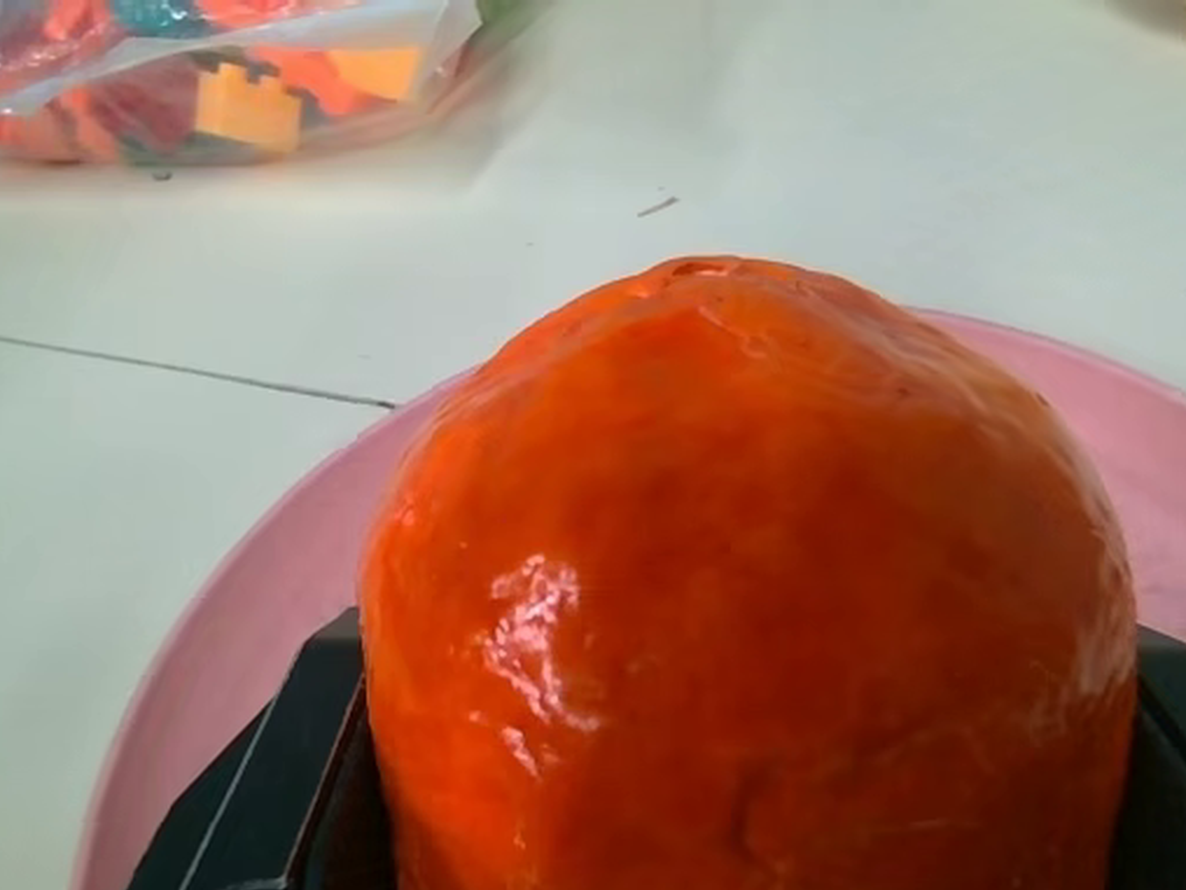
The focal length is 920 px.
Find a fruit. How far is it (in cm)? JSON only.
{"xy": [745, 704], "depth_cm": 5.6}
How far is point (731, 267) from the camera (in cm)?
7.5
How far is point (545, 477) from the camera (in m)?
0.060
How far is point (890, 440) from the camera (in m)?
0.060
